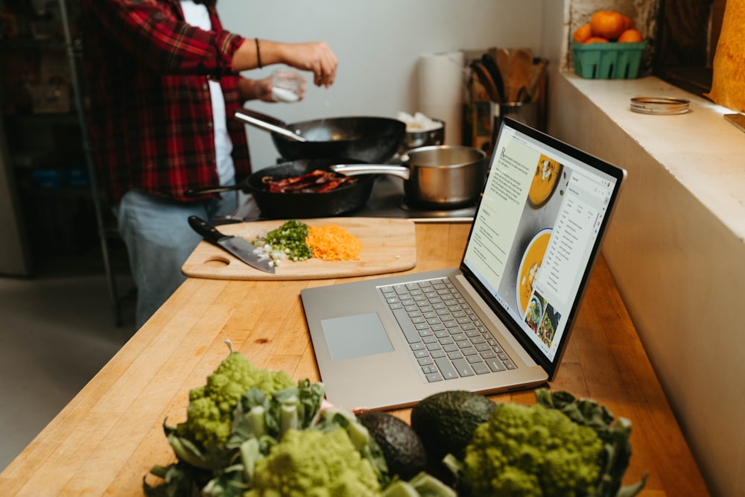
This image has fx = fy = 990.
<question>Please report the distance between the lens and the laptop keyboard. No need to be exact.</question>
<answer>Approximately 1.3 m.</answer>
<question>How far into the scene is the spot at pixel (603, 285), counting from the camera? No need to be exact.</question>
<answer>Approximately 1.4 m.</answer>
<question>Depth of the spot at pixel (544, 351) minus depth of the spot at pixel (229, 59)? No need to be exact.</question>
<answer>Approximately -0.7 m.</answer>
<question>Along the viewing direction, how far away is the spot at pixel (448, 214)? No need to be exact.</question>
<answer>Approximately 1.8 m.</answer>
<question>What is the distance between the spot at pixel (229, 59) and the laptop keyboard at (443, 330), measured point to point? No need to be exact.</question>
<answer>Approximately 0.9 m.</answer>
